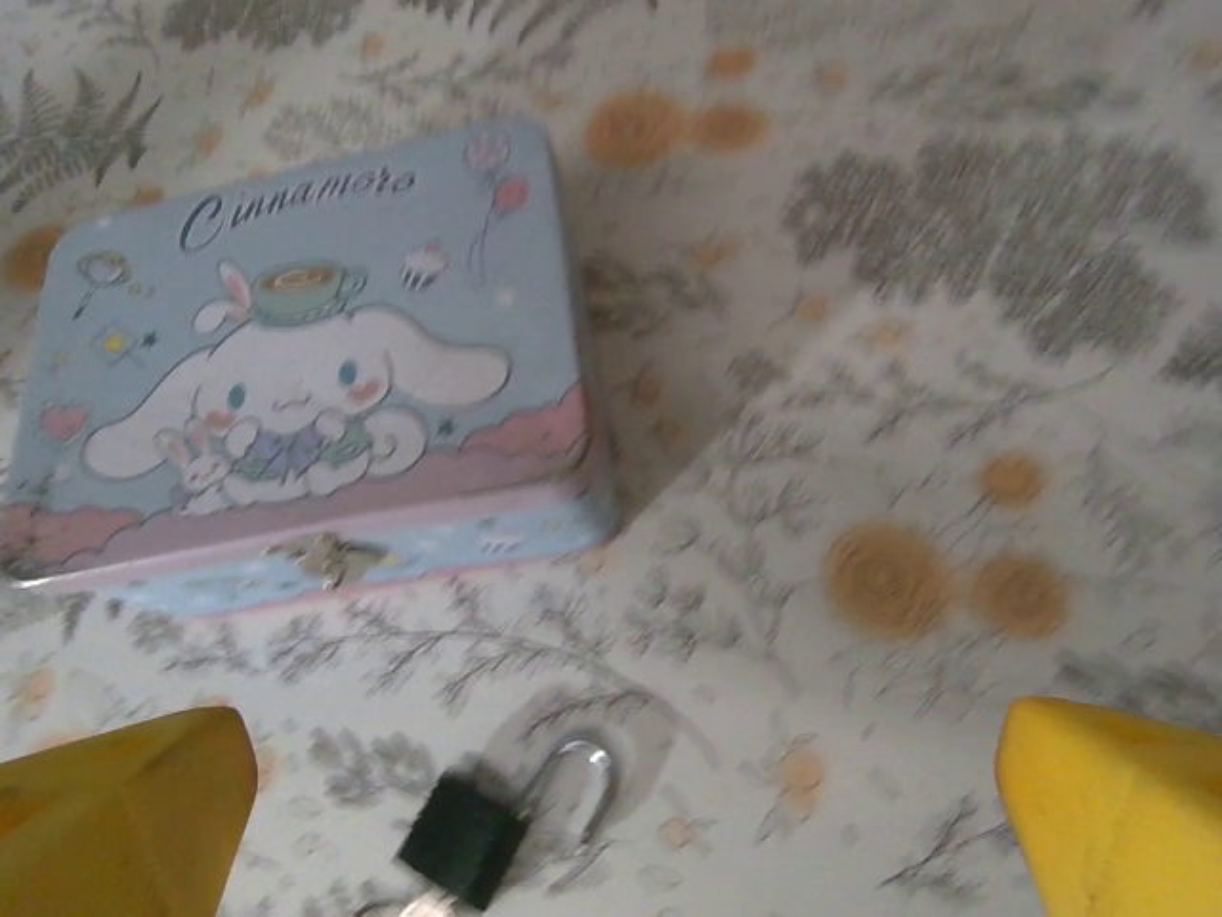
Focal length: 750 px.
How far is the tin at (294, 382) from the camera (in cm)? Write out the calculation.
Real size ≈ 17.3 cm
Edge pixels: (13, 437), (576, 328)
Size in the image = √((576 − 13)² + (437 − 328)²) = 573 px
Distance from the camera = focal length × real size ÷ size in the image = 750 × 17.3 ÷ 573 = 22.6 cm
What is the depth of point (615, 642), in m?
0.247
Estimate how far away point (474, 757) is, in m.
0.240
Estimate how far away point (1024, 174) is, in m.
0.290
